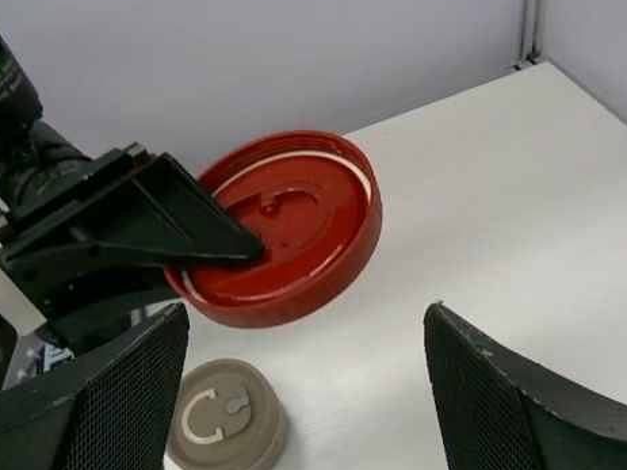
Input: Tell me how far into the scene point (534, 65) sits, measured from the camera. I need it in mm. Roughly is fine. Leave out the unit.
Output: 864
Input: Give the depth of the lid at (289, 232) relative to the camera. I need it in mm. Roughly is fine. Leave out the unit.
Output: 266
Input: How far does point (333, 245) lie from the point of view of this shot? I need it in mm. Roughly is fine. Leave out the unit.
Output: 244
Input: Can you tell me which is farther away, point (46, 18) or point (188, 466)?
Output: point (46, 18)
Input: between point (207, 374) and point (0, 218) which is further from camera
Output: point (207, 374)
